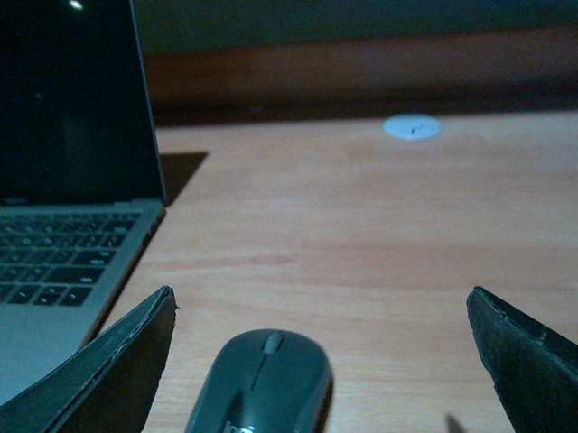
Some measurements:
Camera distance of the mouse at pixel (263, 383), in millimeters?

152 mm

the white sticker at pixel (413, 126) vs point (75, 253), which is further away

the white sticker at pixel (413, 126)

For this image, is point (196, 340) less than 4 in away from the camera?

no

